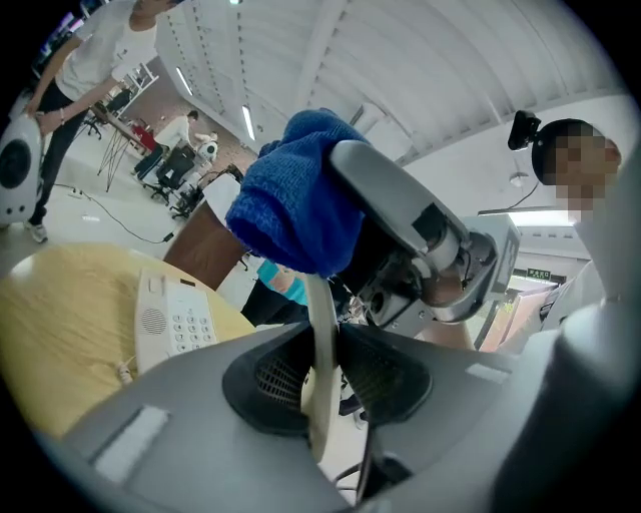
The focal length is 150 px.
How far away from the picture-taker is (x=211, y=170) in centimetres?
345.5

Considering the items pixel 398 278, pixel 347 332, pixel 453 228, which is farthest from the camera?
pixel 398 278

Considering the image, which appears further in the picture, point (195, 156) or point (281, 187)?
point (195, 156)

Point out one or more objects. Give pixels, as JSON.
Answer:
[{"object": "cloth", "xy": [295, 205]}]

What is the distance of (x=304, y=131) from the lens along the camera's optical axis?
0.091 metres

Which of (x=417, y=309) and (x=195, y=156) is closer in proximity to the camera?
(x=417, y=309)

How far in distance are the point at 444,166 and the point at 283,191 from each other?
7.718 ft

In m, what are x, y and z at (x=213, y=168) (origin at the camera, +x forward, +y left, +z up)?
(3.469, 3.108, 2.371)

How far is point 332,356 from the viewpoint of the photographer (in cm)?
6.9

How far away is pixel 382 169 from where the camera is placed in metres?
0.087

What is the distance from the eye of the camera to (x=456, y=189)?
158.6 centimetres

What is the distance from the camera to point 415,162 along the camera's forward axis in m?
1.618

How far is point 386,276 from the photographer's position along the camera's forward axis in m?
0.143

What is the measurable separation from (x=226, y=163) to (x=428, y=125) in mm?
4788

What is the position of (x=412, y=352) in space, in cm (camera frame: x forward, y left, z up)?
(4.2, -3.1, -3.5)

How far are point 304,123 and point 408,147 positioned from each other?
2052 mm

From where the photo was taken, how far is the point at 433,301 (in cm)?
10.8

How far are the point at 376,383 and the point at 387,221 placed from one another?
9.1 centimetres
